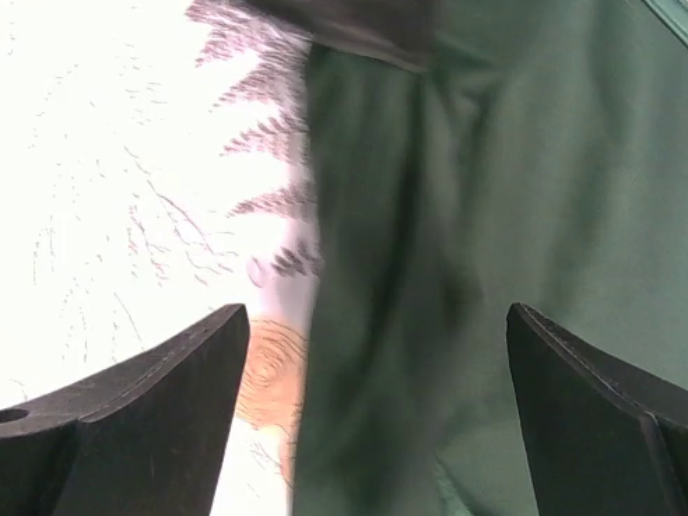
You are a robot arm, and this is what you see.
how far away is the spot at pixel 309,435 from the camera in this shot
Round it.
8 inches
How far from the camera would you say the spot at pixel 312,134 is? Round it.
6 inches
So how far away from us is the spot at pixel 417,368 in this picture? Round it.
7 inches
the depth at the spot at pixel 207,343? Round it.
5 inches
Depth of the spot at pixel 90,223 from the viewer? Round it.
7 inches
